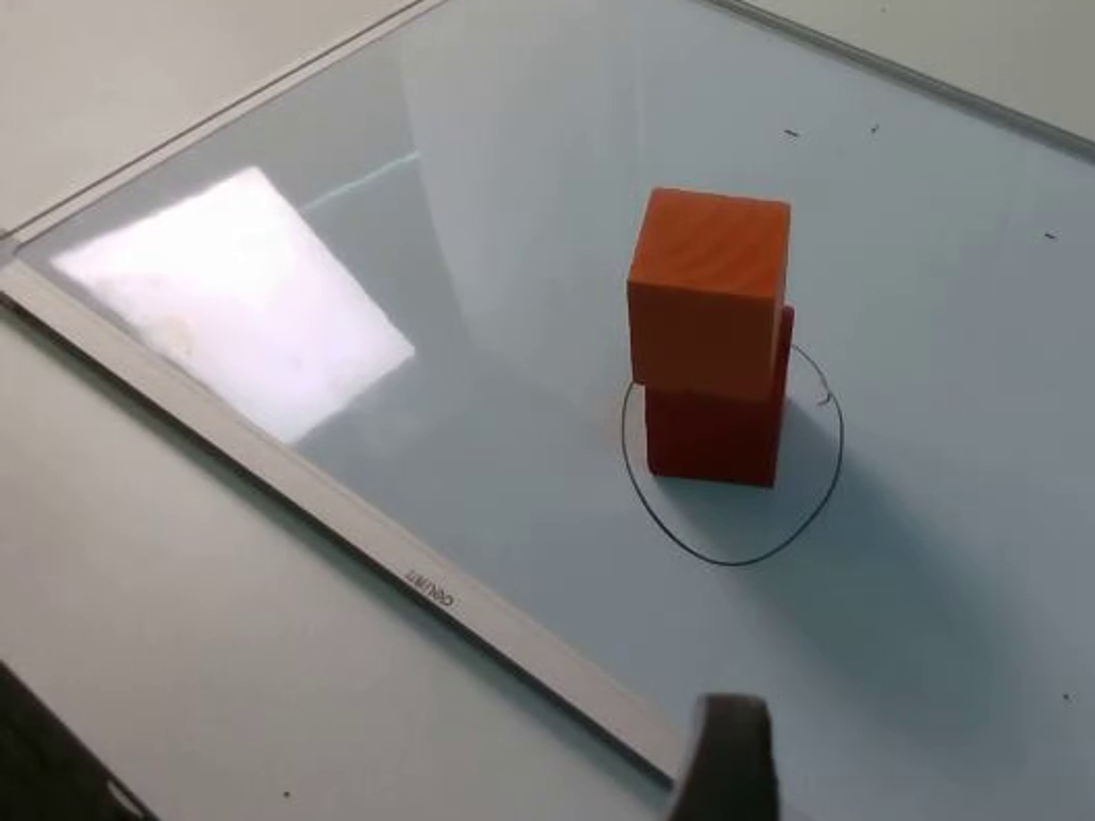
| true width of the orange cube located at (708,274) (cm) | 5 |
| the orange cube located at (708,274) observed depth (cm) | 41 |
